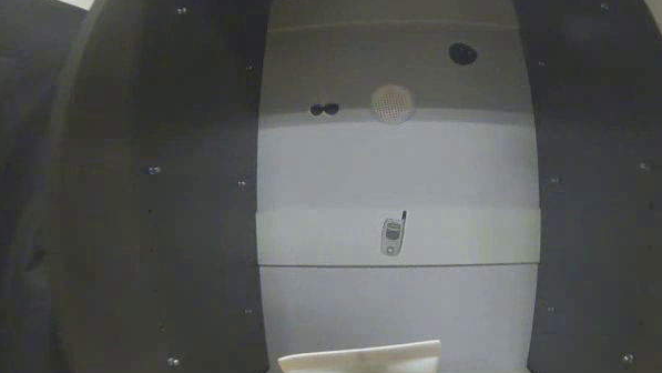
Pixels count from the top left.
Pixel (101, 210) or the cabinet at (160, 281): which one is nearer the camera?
pixel (101, 210)

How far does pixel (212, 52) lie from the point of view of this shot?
12.9 inches

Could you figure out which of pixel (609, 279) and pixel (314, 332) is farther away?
pixel (314, 332)

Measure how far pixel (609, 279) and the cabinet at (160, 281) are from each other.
13.6 inches

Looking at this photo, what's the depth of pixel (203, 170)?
12.7 inches

